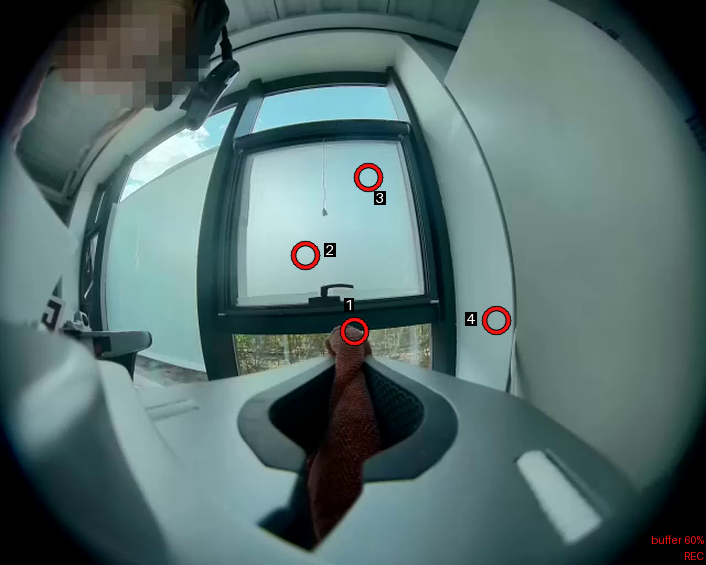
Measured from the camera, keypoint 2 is 0.654 meters away.
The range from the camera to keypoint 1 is 0.091 meters.
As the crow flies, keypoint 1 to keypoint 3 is 0.771 meters.
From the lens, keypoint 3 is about 0.688 meters away.
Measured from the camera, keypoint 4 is 0.348 meters away.
